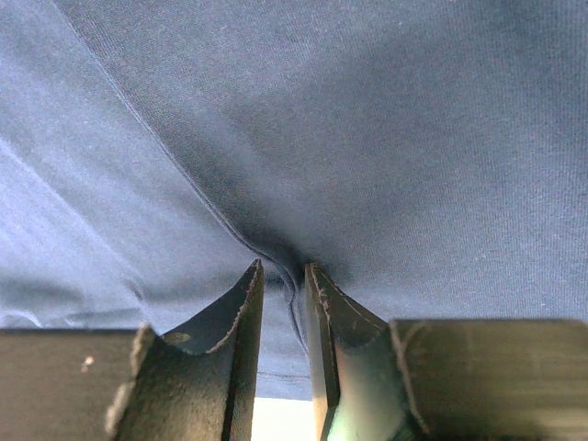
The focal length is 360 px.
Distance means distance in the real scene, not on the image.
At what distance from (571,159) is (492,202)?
23 mm

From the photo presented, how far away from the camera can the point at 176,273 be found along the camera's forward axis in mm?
177

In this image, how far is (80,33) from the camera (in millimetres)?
110

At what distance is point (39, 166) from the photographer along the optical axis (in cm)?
15.3

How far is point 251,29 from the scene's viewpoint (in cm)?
9.6

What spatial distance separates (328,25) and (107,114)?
0.279 ft

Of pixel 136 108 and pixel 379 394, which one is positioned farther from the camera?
pixel 136 108

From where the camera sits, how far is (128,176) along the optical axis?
0.473 feet

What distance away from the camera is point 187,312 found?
196 millimetres

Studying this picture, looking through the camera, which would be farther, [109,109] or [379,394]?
[109,109]

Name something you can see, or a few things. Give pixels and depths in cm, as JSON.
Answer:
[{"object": "navy cloth", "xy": [367, 137], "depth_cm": 10.7}]

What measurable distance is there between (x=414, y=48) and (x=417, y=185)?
0.134 ft

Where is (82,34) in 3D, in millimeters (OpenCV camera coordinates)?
(-66, -58, 110)

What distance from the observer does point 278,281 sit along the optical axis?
0.162 meters

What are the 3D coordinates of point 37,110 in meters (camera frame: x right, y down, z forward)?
(-0.097, -0.042, 0.134)

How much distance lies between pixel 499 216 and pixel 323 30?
0.077m

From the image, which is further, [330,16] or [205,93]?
[205,93]

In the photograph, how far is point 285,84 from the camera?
104 millimetres
